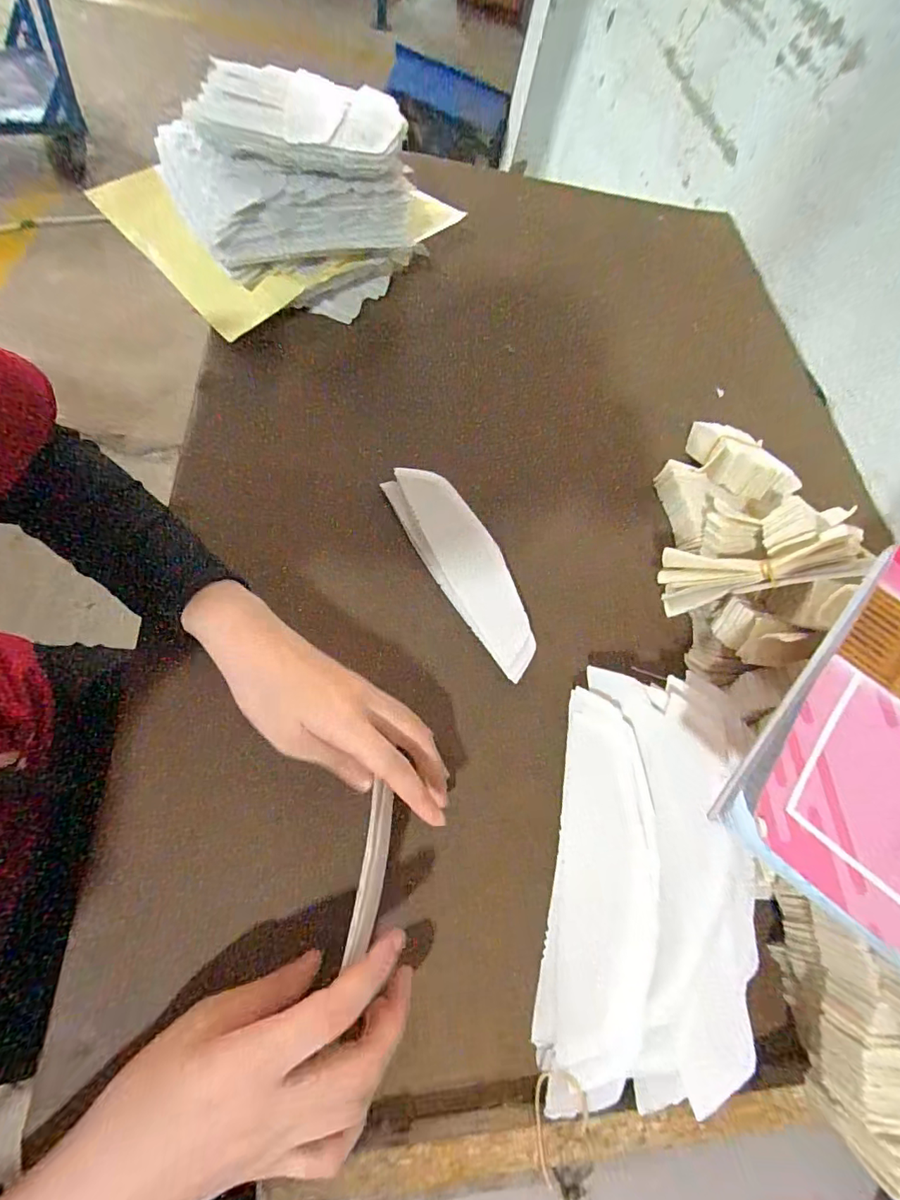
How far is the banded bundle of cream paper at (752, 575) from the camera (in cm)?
35.3
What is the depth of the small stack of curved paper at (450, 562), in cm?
40.5
